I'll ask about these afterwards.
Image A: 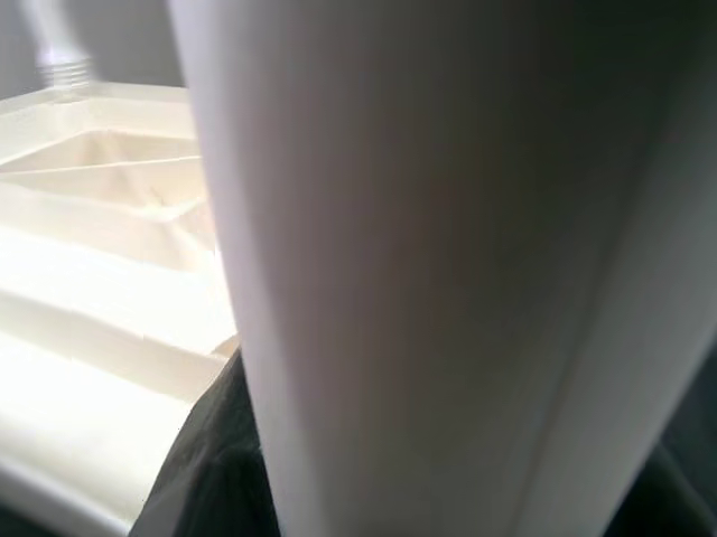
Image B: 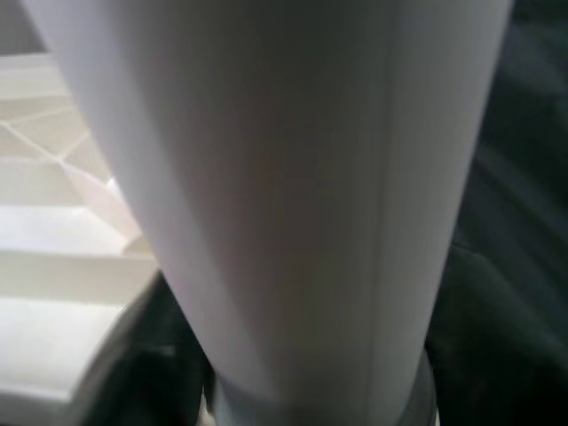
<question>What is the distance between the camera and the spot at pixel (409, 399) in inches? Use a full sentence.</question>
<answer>Relative to the camera, the spot at pixel (409, 399) sits at a depth of 2.5 inches.</answer>
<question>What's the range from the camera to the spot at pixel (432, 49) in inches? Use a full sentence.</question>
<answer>The camera is separated from the spot at pixel (432, 49) by 1.7 inches.</answer>
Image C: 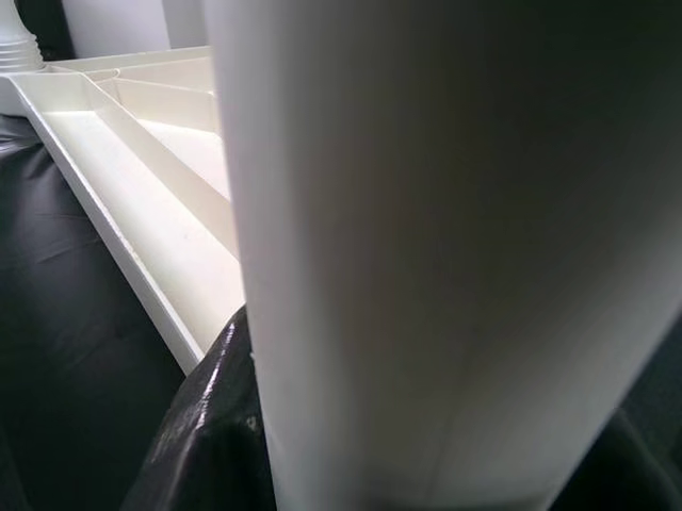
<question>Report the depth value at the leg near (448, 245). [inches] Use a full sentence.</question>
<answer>The leg near (448, 245) sits 1.9 inches from the camera.</answer>
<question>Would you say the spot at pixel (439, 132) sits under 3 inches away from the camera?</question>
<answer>Yep</answer>
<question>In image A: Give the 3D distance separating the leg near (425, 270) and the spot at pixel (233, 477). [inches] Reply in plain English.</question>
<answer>Straight-line distance, the leg near (425, 270) to the spot at pixel (233, 477): 1.5 inches.</answer>
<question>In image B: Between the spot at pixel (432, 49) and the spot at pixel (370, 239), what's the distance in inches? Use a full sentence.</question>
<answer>The distance from the spot at pixel (432, 49) to the spot at pixel (370, 239) is 1.0 inches.</answer>
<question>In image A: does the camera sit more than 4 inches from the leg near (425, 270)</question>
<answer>Nope</answer>
